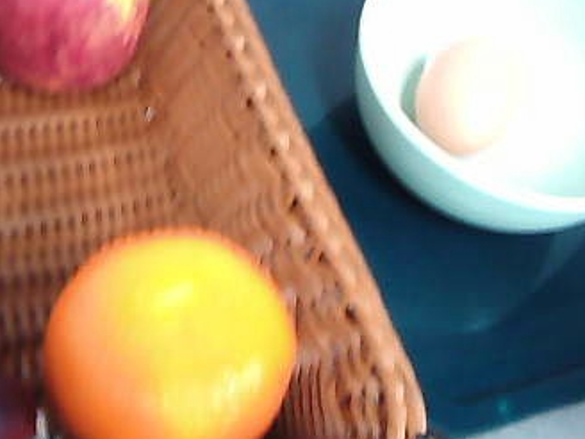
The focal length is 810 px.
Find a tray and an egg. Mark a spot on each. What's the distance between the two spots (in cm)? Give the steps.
Tray: at (516, 327), depth ≈ 33.9 cm
Egg: at (468, 93), depth ≈ 37.3 cm
Offset across the image ≈ 10.5 cm
Depth offset = 37.3 - 33.9 = 3.4 cm
Total distance = √(offset across the image² + depth offset²) = √(10.5² + 3.4²) = 11.0 cm
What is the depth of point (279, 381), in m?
0.240
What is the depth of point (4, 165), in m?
0.315
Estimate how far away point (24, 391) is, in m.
0.227
